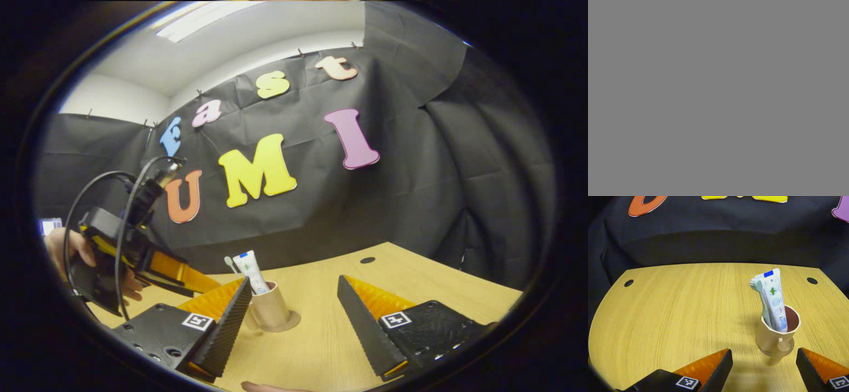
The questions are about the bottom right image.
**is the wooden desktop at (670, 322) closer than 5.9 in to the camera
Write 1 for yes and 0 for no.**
0

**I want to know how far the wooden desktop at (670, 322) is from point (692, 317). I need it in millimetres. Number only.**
62

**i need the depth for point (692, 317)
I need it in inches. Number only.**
12.7

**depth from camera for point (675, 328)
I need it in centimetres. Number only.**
29.9

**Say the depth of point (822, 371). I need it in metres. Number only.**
0.061

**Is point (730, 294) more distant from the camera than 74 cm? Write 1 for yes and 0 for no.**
0

